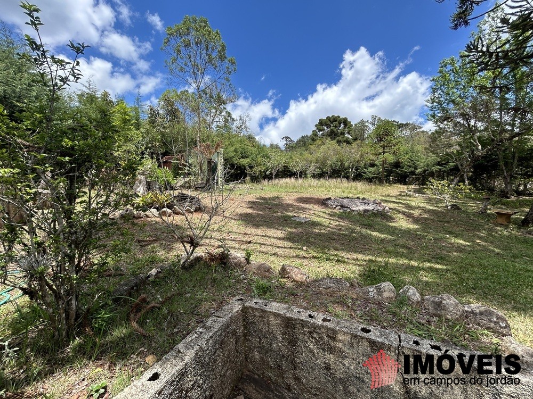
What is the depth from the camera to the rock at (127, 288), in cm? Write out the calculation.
Edges: (111, 299), (146, 274)
True size across the line of sight ≈ 41.0 cm
Size in pixels = √((146 - 111)² + (299 - 274)²) = 43 px
Focal length ≈ 210 px
Depth = focal length · true size / size in pixels = 210 · 41.0 / 43 = 200.2 cm
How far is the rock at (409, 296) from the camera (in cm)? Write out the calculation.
Edges: (400, 289), (419, 305)
True size across the line of sight ≈ 24.3 cm
Size in pixels = √((419 - 400)² + (305 - 289)²) = 25 px
Depth = focal length · true size / size in pixels = 210 · 24.3 / 25 = 204.1 cm
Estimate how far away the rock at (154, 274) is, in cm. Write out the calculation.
Edges: (146, 279), (160, 268)
True size across the line of sight ≈ 20.7 cm
Size in pixels = √((160 - 146)² + (279 - 268)²) = 18 px
Depth = focal length · true size / size in pixels = 210 · 20.7 / 18 = 241.5 cm
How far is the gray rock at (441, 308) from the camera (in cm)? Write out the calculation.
Edges: (422, 301), (464, 309)
True size across the line of sight ≈ 37.3 cm
Size in pixels = √((464 - 422)² + (309 - 301)²) = 43 px
Depth = focal length · true size / size in pixels = 210 · 37.3 / 43 = 182.2 cm
